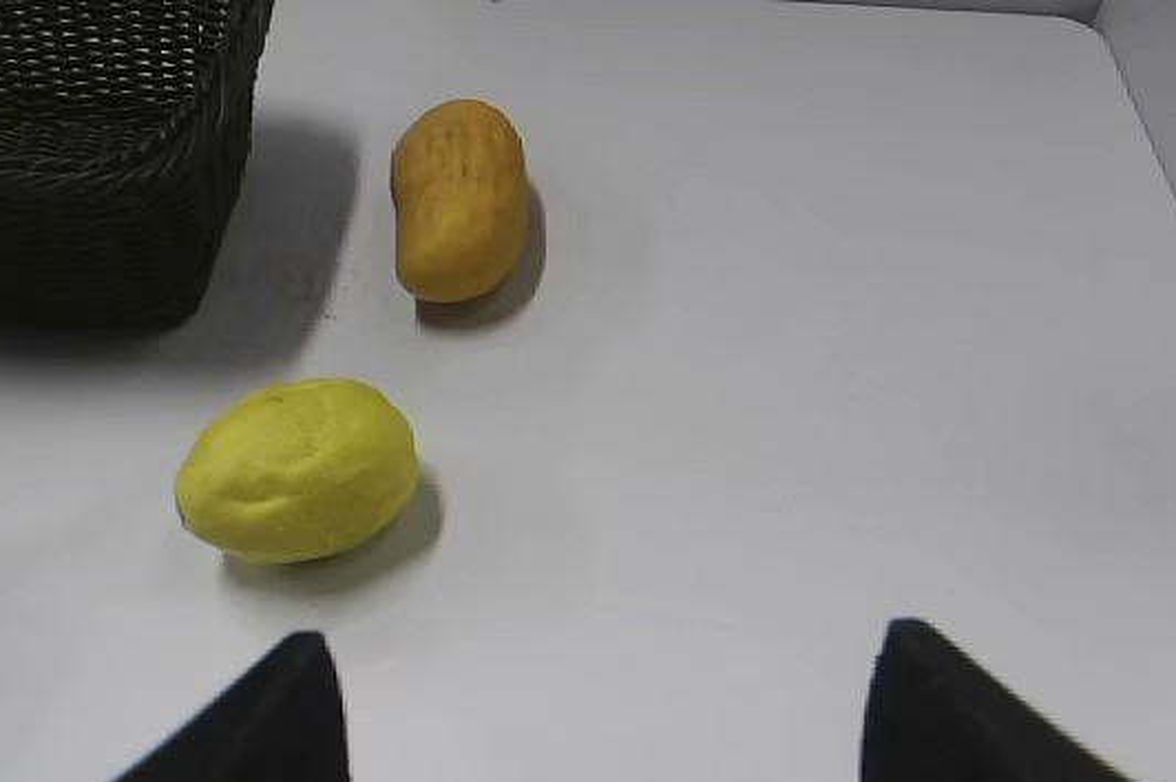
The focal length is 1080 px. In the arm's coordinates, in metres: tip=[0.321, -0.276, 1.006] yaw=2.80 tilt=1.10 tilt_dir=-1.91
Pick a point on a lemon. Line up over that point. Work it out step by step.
Lemon: at (299, 467)
Where the gripper would land: below the picture
Gap right in the picture ≈ -0.104 m
Gap up in the picture ≈ 0.182 m
Picture right, in the arm's axes = (cos(yaw), sin(yaw)) = (cos(2.80), sin(2.80)) = (-0.942, 0.335)
Picture up, in the arm's axes = (-sin(yaw), cos(yaw)) = (-0.335, -0.942)
Move = gap right * picture right + gap up * picture up = -0.104 * (-0.942, 0.335) + 0.182 * (-0.335, -0.942) = (0.037, -0.206) m
Target = tip + move = (0.321, -0.276) + (0.037, -0.206) = (0.358, -0.482) m
Distance to move = sqrt(0.037^2 + (-0.206)^2) = 0.209 m
Lined up to begin with (within 0.02 m)? 0.209 >= 0.02, so no
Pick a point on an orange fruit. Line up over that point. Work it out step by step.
Orange fruit: at (460, 199)
Where the gripper would land: below the picture
Gap right in the picture ≈ -0.060 m
Gap up in the picture ≈ 0.336 m
Picture right, in the arm's axes = (cos(yaw), sin(yaw)) = (cos(2.80), sin(2.80)) = (-0.942, 0.335)
Picture up, in the arm's axes = (-sin(yaw), cos(yaw)) = (-0.335, -0.942)
Move = gap right * picture right + gap up * picture up = -0.060 * (-0.942, 0.335) + 0.336 * (-0.335, -0.942) = (-0.056, -0.337) m
Target = tip + move = (0.321, -0.276) + (-0.056, -0.337) = (0.265, -0.613) m
Distance to move = sqrt((-0.056)^2 + (-0.337)^2) = 0.342 m
Lined up to begin with (within 0.02 m)? 0.342 >= 0.02, so no
